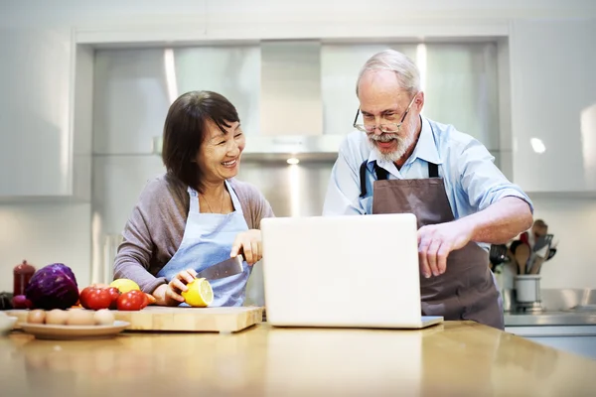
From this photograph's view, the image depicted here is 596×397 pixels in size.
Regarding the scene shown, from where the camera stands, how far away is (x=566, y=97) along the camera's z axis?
3.25 m

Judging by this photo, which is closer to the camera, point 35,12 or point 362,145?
point 362,145

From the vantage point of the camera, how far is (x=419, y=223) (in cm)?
202

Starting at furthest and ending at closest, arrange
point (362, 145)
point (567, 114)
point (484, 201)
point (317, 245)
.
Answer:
point (567, 114) → point (362, 145) → point (484, 201) → point (317, 245)

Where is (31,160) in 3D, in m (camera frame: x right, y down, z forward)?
(-1.30, -0.19, 3.34)

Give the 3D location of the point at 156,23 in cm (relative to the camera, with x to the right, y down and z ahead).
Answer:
(-71, -88, 343)

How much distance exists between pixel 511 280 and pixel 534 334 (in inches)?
24.1

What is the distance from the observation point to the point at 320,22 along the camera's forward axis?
334cm

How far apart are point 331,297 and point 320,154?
199 centimetres

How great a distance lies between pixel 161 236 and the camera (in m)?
2.03

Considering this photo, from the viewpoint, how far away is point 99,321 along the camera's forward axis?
1130 mm

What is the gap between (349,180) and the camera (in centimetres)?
207

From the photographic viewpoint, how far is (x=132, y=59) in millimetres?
3613

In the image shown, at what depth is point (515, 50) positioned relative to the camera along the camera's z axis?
10.8ft

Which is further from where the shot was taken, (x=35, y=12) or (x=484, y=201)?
(x=35, y=12)

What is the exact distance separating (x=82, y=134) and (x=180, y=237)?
1.66 meters

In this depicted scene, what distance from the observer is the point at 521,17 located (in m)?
3.55

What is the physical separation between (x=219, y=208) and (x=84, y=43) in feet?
5.61

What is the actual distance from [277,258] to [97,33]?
246 cm

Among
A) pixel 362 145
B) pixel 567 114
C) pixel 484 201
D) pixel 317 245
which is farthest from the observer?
pixel 567 114

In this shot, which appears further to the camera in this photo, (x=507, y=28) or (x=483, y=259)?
(x=507, y=28)

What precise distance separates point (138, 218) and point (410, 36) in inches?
73.6

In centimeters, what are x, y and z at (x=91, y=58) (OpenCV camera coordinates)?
(-107, -73, 357)
